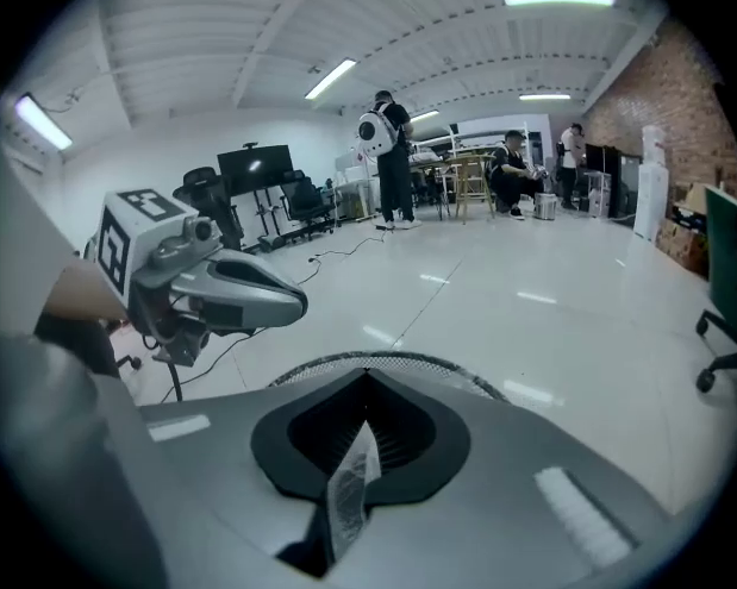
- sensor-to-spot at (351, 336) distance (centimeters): 59.4
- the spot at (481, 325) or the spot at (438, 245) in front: spot at (481, 325)
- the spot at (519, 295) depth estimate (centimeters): 57.0
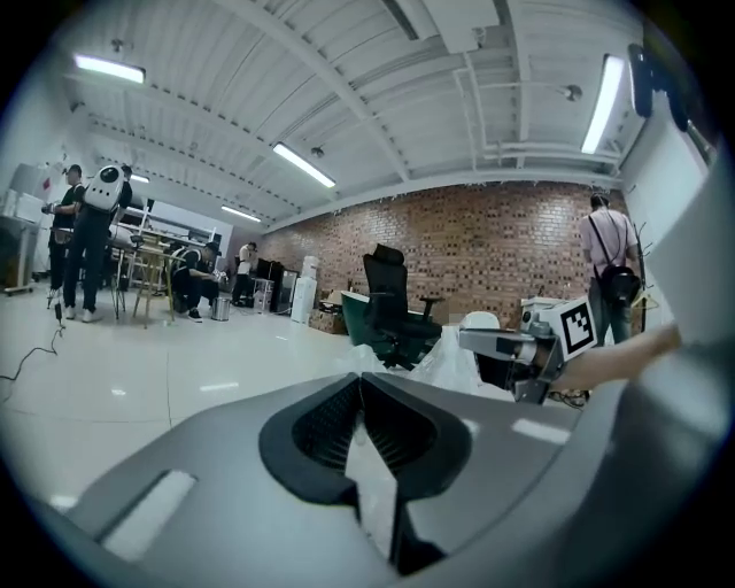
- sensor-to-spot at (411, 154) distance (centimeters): 223.5
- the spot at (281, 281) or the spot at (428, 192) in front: spot at (428, 192)
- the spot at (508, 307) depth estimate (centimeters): 167.3
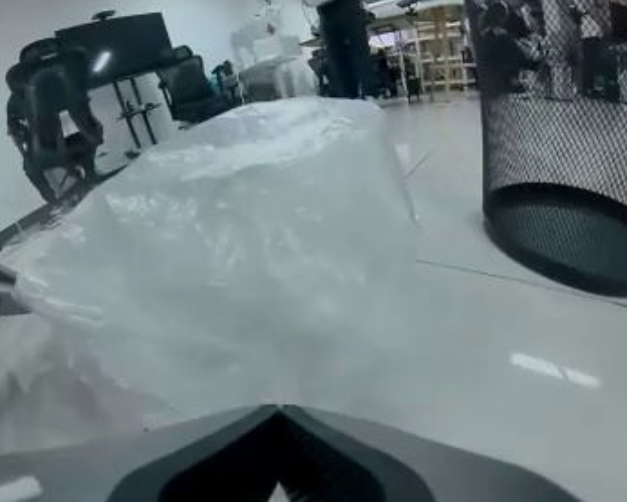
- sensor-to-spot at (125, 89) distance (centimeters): 242.2
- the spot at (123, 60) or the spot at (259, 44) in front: spot at (123, 60)
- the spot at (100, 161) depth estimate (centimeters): 241.8
